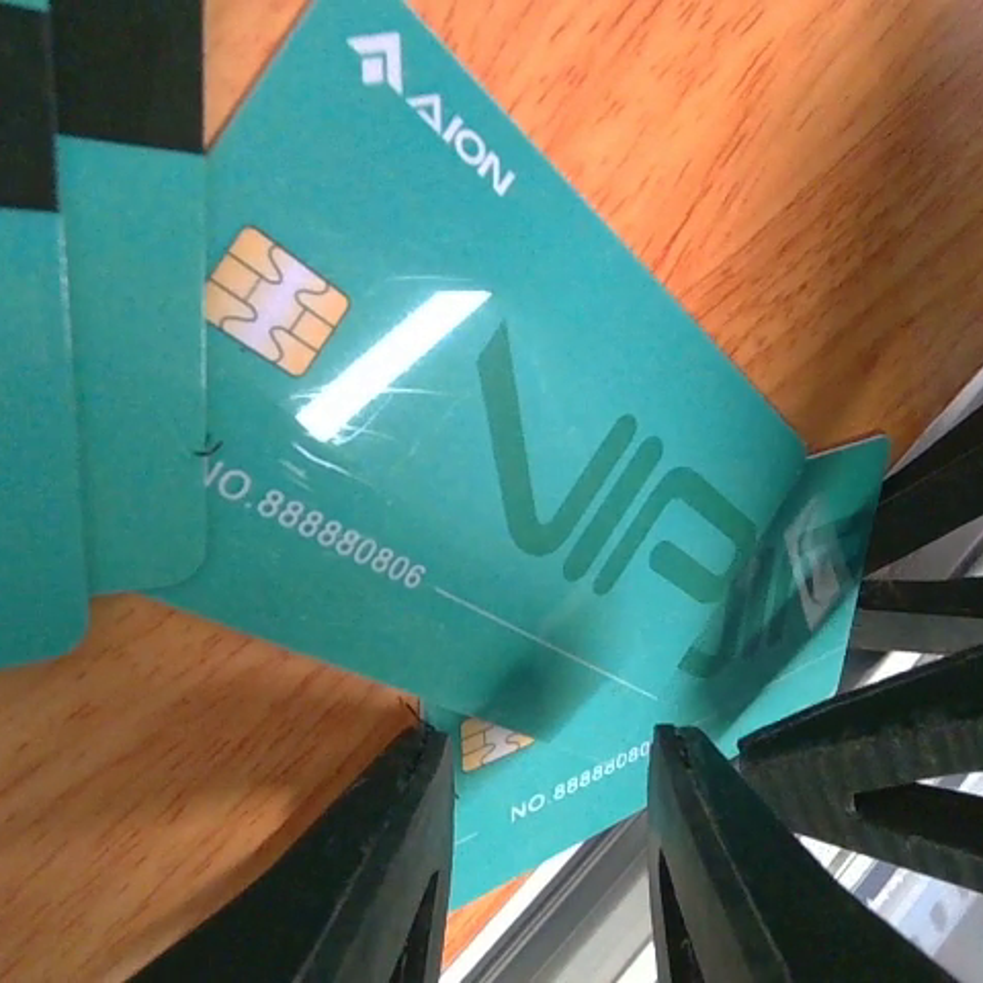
Would the teal card @ (498, 482) need a longer hook than the VIP card @ (130, 52) to pull it in to the camera?
yes
If the two objects were actually the same size, which would look smaller in the image, the VIP card @ (130, 52) or the teal card @ (498, 482)?
the teal card
Suppose this photo were printed on window glass so it reads correctly from indoors. Seen from outdoors, is the VIP card @ (130, 52) to the left or right of the teal card @ (498, 482)?
right
Which of the VIP card @ (130, 52) or the teal card @ (498, 482) would come nearer the other if slid rightward in the camera's view?
the VIP card
Zoomed in at the bottom of this image and scrolling up, which of the teal card @ (498, 482) or the VIP card @ (130, 52) comes into view first?
the teal card
